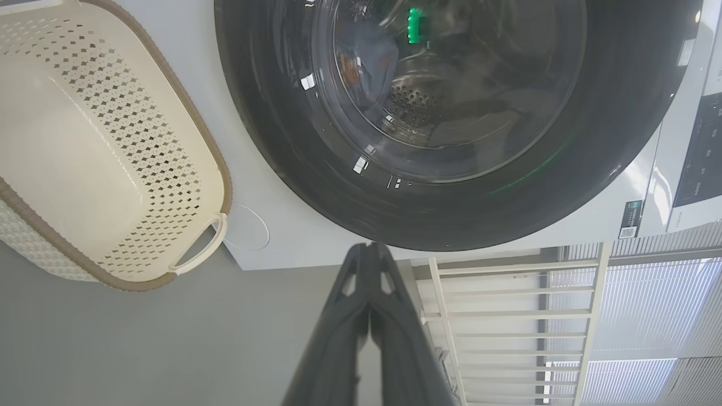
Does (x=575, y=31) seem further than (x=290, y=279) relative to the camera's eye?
No

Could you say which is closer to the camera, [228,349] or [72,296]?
[72,296]

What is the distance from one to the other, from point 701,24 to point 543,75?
0.498 ft

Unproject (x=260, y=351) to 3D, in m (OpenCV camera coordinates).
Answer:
(-0.205, 0.307, 0.674)

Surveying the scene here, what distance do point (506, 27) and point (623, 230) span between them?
0.320 metres

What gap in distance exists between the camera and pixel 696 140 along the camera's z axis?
342mm

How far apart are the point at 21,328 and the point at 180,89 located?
31.4cm

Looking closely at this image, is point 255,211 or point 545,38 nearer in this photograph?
point 545,38

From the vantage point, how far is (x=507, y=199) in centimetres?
39.2

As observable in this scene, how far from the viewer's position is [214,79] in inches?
16.33

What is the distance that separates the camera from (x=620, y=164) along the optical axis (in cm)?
32.9

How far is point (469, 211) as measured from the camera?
1.337 ft

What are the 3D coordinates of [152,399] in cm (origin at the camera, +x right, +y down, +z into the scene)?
(-28.7, 27.2, 44.9)

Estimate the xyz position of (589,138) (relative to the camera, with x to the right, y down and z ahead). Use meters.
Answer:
(0.250, -0.070, 0.335)

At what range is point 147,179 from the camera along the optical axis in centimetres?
48.2

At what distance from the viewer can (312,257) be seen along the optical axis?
1.852 feet

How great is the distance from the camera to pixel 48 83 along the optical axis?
38.4 cm

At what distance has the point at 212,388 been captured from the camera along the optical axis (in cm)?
54.6

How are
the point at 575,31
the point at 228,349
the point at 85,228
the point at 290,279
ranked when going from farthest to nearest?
the point at 290,279 > the point at 228,349 > the point at 85,228 > the point at 575,31

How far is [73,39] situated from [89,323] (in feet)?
1.077

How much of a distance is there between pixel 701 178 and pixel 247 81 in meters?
0.568

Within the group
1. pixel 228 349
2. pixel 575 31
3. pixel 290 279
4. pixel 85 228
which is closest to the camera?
pixel 575 31

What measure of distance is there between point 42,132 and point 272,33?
11.92 inches
